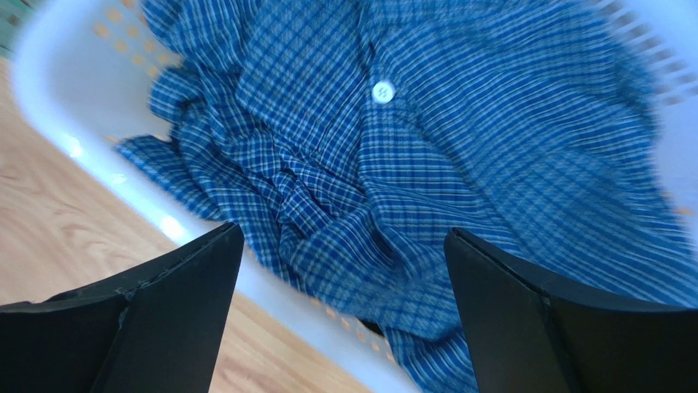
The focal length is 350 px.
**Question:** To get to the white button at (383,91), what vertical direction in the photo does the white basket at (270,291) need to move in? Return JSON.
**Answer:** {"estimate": "up"}

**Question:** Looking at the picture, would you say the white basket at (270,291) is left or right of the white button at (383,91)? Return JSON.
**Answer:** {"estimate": "left"}

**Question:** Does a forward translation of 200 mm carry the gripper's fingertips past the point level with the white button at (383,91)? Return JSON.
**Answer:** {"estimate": true}

